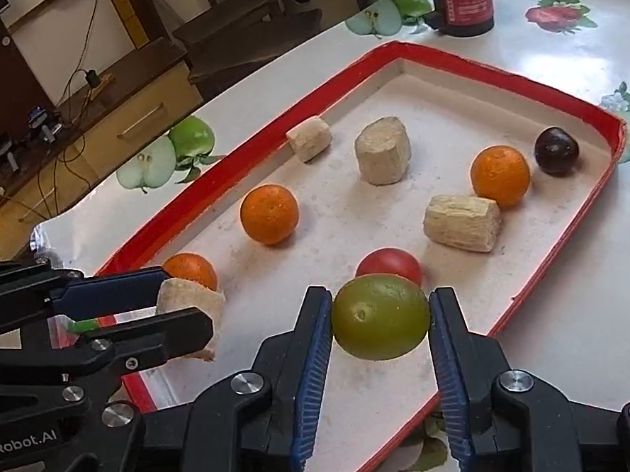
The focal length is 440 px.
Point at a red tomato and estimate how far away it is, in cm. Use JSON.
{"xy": [391, 261], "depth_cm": 20.7}
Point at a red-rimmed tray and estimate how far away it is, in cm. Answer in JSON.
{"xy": [454, 104], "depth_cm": 31.8}
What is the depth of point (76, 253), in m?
0.29
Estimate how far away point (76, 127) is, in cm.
143.4
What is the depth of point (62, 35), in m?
1.52
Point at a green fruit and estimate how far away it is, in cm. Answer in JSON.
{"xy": [379, 318], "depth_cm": 11.3}
